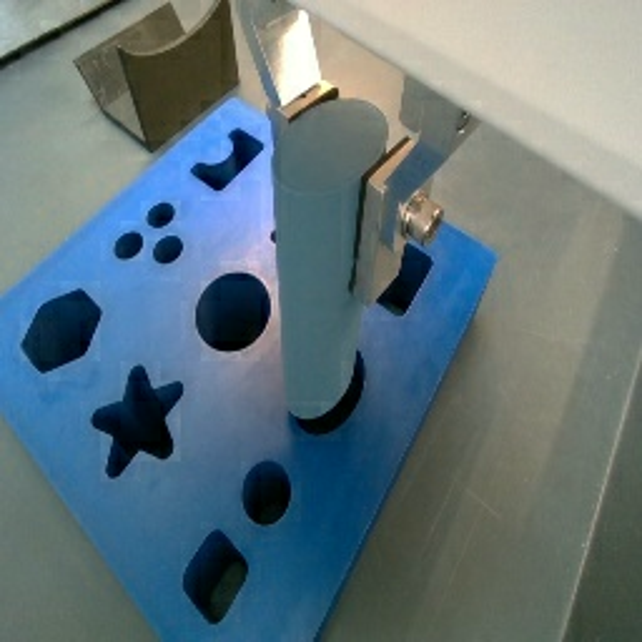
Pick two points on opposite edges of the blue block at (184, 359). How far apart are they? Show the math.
Physical size ~ 23.0 cm
Edge pixels: (34, 271), (392, 482)
Size in the image = sqrt((392 - 34)**2 + (482 - 271)**2) = 416 px
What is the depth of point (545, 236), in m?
0.317
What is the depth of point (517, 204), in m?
0.335
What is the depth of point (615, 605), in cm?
18.5
